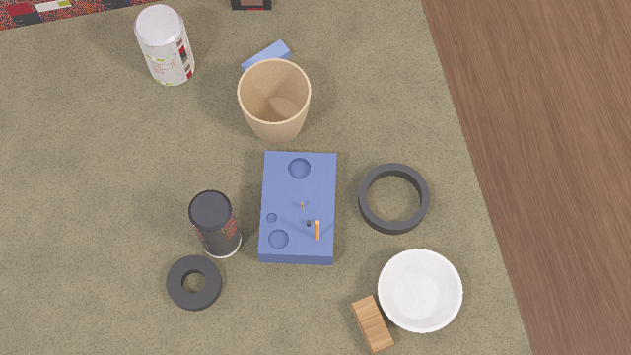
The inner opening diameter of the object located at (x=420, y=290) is 99 millimeters.
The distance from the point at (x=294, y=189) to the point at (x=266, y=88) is 165 millimeters.
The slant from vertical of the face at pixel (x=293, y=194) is 90 deg.
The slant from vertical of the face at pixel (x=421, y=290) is 90 deg.
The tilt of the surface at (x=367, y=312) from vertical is 90 deg.
